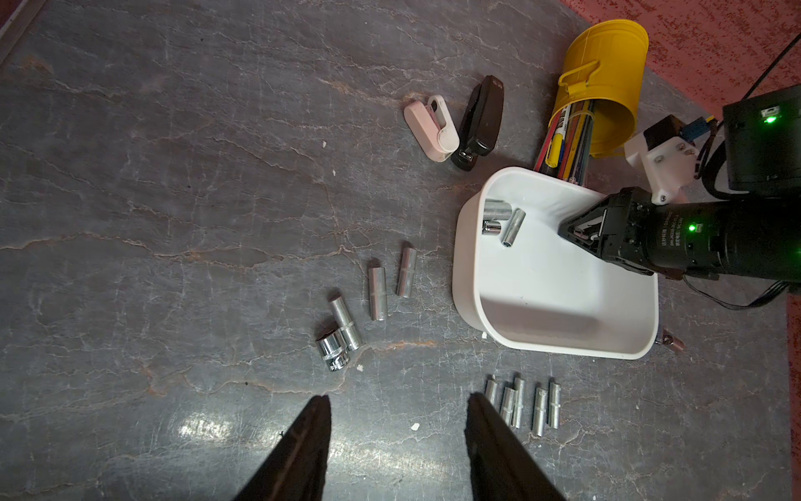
Which side of the black stapler is its near side to the gripper, right or left, as the camera sees it?
Answer:
Left.
Suppose the black stapler were carried across to the other side of the gripper. Would the gripper then be to the right of it, as the camera sees it?
Answer:
Yes.
If the camera had to face away from the white storage box at (558,303), which way would it rotate, left or right?
Answer:
Left.
